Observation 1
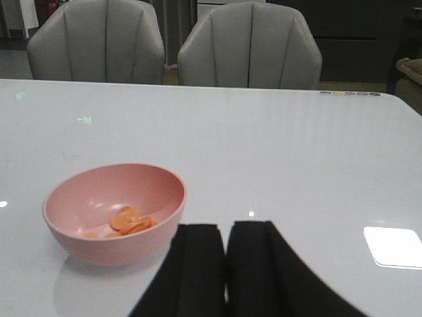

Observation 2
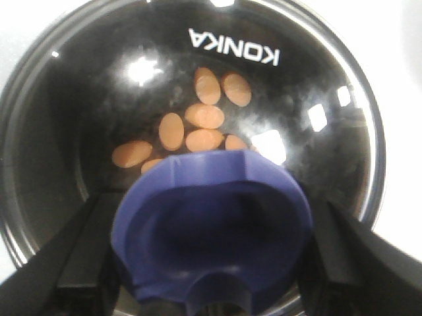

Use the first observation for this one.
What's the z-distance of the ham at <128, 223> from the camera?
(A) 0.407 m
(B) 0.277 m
A
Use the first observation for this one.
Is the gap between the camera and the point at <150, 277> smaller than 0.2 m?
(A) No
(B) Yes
A
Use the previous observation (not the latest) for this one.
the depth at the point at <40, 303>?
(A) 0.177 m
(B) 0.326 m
B
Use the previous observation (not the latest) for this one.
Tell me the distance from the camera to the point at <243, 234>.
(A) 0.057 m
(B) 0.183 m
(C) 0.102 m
C
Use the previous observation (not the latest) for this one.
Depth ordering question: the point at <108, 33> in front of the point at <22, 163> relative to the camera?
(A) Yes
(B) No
B
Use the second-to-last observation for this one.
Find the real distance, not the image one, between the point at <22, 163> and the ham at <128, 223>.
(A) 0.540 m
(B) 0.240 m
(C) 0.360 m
B
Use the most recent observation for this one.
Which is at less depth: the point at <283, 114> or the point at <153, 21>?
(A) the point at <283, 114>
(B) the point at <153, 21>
B
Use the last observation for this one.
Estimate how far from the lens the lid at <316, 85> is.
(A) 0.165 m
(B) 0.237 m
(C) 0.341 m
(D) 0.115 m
A
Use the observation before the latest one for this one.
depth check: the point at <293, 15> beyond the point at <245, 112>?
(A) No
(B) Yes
B
